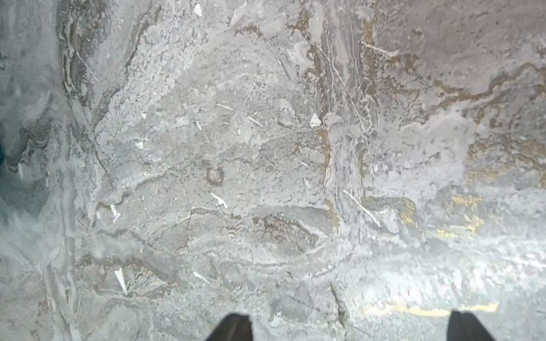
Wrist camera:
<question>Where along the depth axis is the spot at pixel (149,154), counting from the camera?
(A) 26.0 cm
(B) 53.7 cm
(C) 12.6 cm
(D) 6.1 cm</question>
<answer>(A) 26.0 cm</answer>
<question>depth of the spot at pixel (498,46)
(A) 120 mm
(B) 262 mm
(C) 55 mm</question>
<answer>(A) 120 mm</answer>
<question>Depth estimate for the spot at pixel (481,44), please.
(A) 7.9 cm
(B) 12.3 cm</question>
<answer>(B) 12.3 cm</answer>
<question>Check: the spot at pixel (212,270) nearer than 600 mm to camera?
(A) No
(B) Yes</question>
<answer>(B) Yes</answer>
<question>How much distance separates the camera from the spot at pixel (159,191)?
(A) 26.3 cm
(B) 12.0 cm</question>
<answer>(A) 26.3 cm</answer>
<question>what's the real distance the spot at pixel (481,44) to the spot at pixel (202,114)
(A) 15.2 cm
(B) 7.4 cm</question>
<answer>(A) 15.2 cm</answer>
